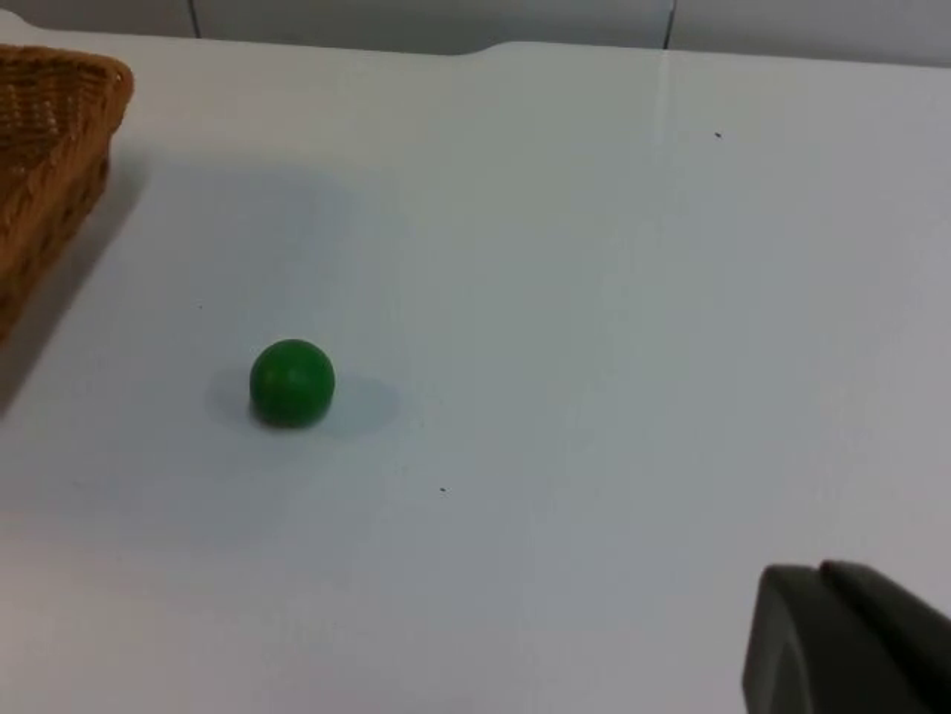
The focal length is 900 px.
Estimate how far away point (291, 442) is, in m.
0.472
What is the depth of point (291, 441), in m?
0.473
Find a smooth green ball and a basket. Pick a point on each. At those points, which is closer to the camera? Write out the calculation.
Smooth green ball: at (291, 375), depth ≈ 45.3 cm
Basket: at (64, 100), depth ≈ 56.6 cm
Comparison: 45.3 < 56.6
Closer to the camera: smooth green ball
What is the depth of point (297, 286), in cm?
54.9
